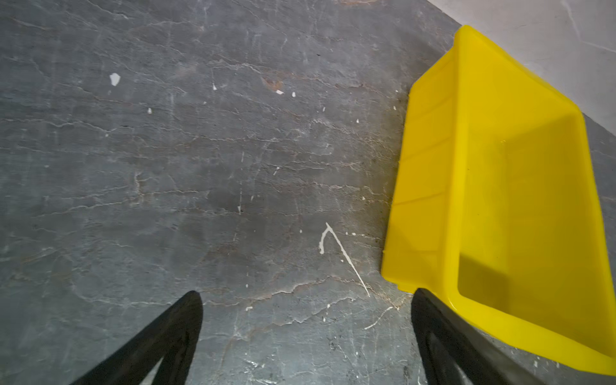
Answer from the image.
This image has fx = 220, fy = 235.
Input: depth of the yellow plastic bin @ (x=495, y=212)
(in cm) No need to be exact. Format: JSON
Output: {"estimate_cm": 26}
